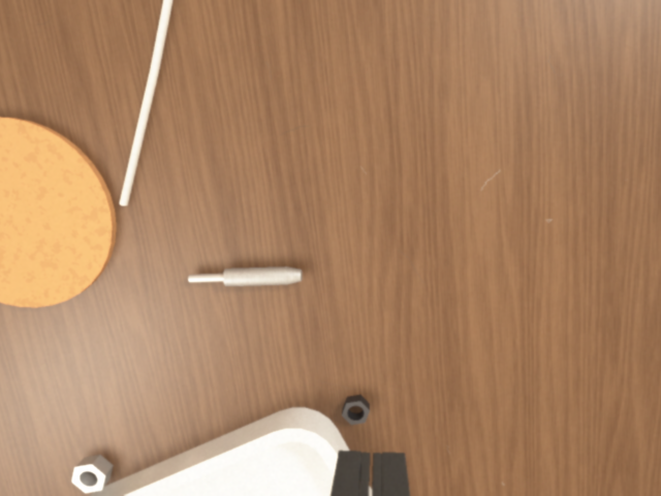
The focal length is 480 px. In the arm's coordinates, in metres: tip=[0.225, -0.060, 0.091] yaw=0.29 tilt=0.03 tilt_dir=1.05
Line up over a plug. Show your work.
Plug: at (251, 276)
Spot straight below the gripper: (371, 307)
Error right in the picture ≈ -0.057 m
Error up in the picture ≈ 0.018 m
Picture right, in the arm's axes = (cos(yaw), sin(yaw)) = (cos(0.29), sin(0.29)) = (0.958, 0.286)
Picture up, in the arm's axes = (-sin(yaw), cos(yaw)) = (-0.286, 0.958)
Move = error right × picture right + error up × picture up = -0.057 × (0.958, 0.286) + 0.018 × (-0.286, 0.958) = (-0.060, 0.001) m
Target = tip + move = (0.225, -0.060) + (-0.060, 0.001) = (0.165, -0.059) m
Length of the move = √((-0.060)² + 0.001²) = 0.060 m
Lined up before moving (within 0.02 m)? 0.060 ≥ 0.02, so no
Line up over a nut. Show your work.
Nut: at (352, 415)
Spot straight below the gripper: (371, 307)
Error right in the picture ≈ -0.007 m
Error up in the picture ≈ -0.059 m
Picture right, in the arm's axes = (cos(yaw), sin(yaw)) = (cos(0.29), sin(0.29)) = (0.958, 0.286)
Picture up, in the arm's axes = (-sin(yaw), cos(yaw)) = (-0.286, 0.958)
Move = error right × picture right + error up × picture up = -0.007 × (0.958, 0.286) + (-0.059) × (-0.286, 0.958) = (0.010, -0.059) m
Target = tip + move = (0.225, -0.060) + (0.010, -0.059) = (0.235, -0.119) m
Length of the move = √(0.010² + (-0.059)²) = 0.060 m
Lined up before moving (within 0.02 m)? 0.060 ≥ 0.02, so no
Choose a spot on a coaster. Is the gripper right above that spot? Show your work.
Coaster: at (20, 212)
Spot straight below the gripper: (371, 307)
Error right in the picture ≈ -0.165 m
Error up in the picture ≈ 0.044 m
Picture right, in the arm's axes = (cos(yaw), sin(yaw)) = (cos(0.29), sin(0.29)) = (0.958, 0.286)
Picture up, in the arm's axes = (-sin(yaw), cos(yaw)) = (-0.286, 0.958)
Move = error right × picture right + error up × picture up = -0.165 × (0.958, 0.286) + 0.044 × (-0.286, 0.958) = (-0.171, -0.005) m
Target = tip + move = (0.225, -0.060) + (-0.171, -0.005) = (0.054, -0.065) m
Length of the move = √((-0.171)² + (-0.005)²) = 0.171 m
Lined up (within 0.02 m)? 0.171 ≥ 0.02, so no
